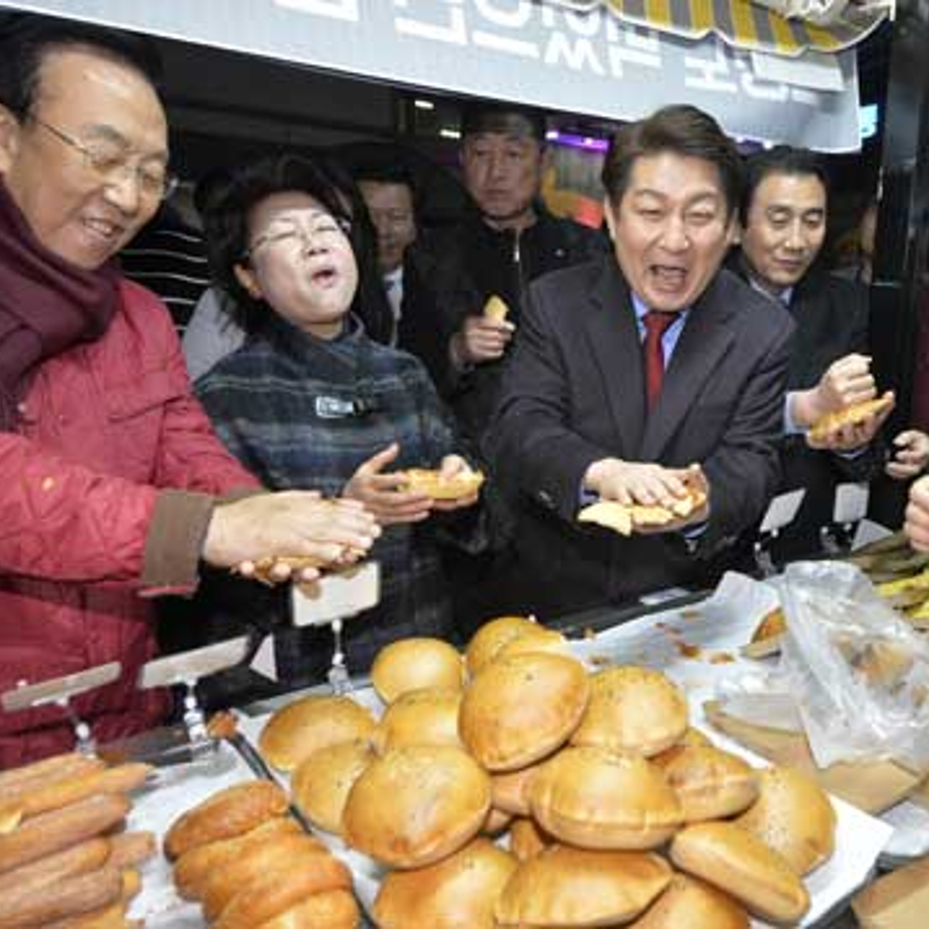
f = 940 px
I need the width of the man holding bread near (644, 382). The man holding bread near (644, 382) is approximately 38.5 cm in width.
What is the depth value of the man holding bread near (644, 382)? The man holding bread near (644, 382) appears at a camera distance of 134.1 cm.
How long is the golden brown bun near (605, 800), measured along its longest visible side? The longest measurement of the golden brown bun near (605, 800) is around 11.3 cm.
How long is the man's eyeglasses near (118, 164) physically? Judging from the image, the man's eyeglasses near (118, 164) is about 15.6 cm long.
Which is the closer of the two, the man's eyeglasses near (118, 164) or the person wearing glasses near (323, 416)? Depth-wise, of the man's eyeglasses near (118, 164) and the person wearing glasses near (323, 416), the nearer is the man's eyeglasses.
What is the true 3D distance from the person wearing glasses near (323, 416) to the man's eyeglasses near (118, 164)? Measured in 3D, the distance from the person wearing glasses near (323, 416) to the man's eyeglasses near (118, 164) is 41.3 cm.
